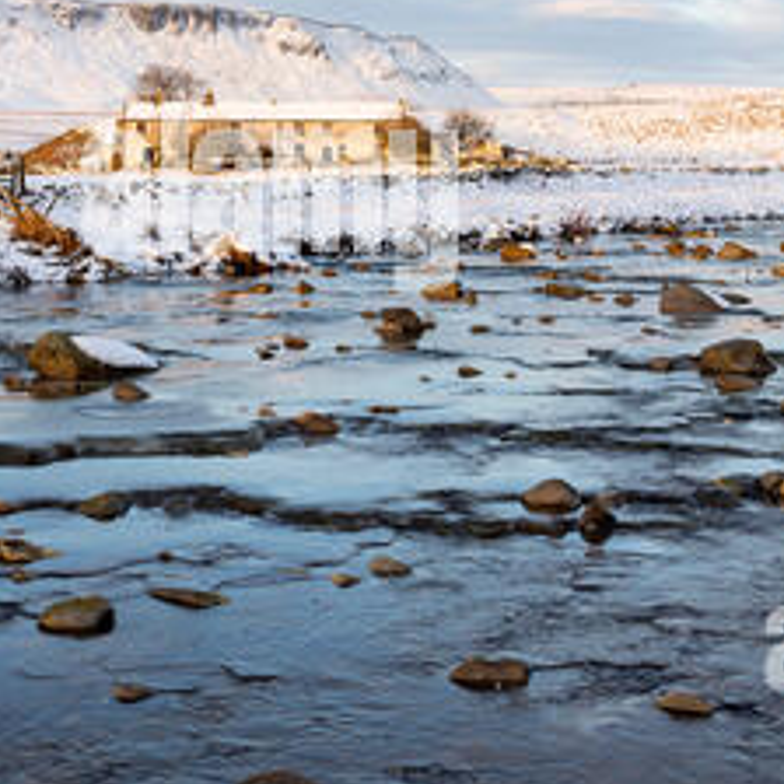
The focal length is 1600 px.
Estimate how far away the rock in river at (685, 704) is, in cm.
732.8
